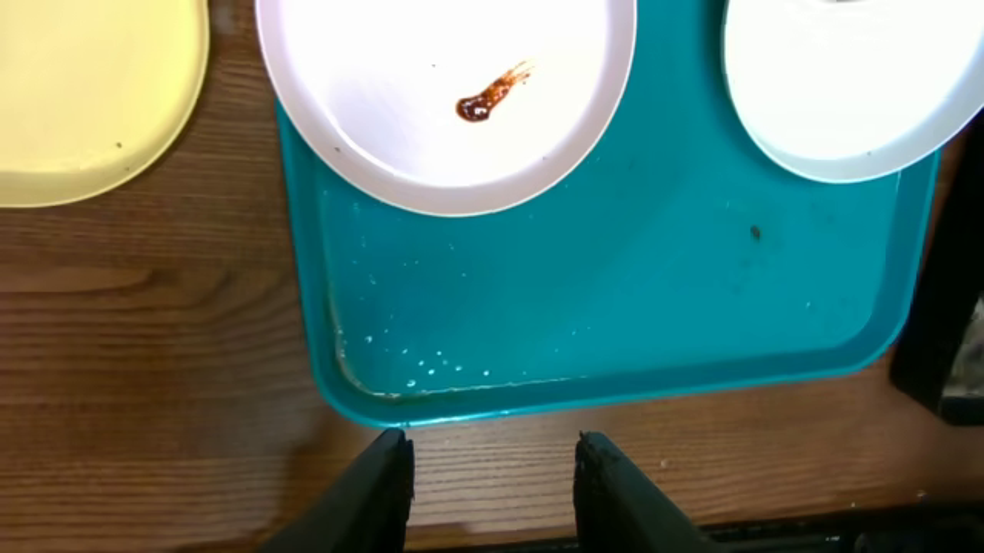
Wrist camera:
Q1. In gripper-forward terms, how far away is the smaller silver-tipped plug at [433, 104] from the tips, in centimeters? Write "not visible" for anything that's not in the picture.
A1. not visible

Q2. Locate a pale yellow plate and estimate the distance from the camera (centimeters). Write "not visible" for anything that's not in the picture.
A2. [77, 92], 24.2 cm

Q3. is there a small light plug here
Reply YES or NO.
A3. NO.

